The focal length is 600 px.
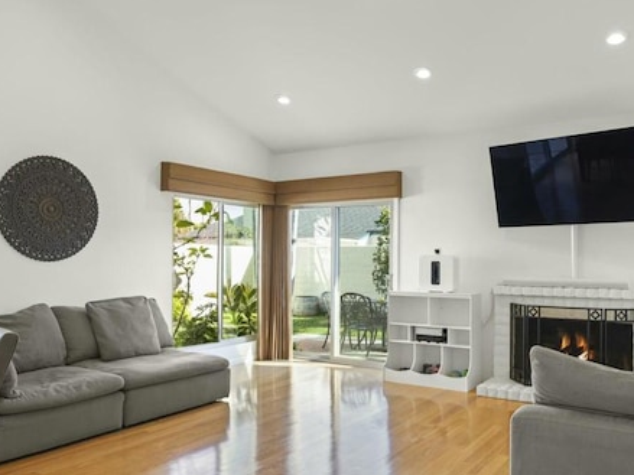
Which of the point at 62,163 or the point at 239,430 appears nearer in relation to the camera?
the point at 239,430

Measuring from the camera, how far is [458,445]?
3.87 metres

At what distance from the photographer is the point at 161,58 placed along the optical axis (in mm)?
5960

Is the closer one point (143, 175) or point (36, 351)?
point (36, 351)

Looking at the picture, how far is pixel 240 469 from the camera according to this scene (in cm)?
344

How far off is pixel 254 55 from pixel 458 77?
1855 mm

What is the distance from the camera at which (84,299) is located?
5.35 m

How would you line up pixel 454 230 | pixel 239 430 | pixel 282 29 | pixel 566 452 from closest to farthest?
1. pixel 566 452
2. pixel 239 430
3. pixel 282 29
4. pixel 454 230

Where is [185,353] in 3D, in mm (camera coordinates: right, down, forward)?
(-1159, 1027, 5316)

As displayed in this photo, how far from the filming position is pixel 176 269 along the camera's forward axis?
639cm

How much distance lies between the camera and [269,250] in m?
7.44

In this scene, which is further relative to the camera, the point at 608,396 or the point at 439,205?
the point at 439,205

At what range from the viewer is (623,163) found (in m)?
4.80

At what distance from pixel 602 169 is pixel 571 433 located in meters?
3.27

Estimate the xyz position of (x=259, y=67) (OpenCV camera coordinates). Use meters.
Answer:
(-0.54, -1.61, 5.73)

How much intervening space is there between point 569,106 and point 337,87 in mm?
2171

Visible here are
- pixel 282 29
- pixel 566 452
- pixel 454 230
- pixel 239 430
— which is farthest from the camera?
pixel 454 230

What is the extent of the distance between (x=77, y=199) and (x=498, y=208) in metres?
3.82

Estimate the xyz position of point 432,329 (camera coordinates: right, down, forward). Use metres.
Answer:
(1.19, 0.95, 6.02)

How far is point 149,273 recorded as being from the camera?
5939 mm

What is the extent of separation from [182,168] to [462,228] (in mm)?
2931

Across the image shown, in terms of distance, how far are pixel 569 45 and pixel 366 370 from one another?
3.93 m

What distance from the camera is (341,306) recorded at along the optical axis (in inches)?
283
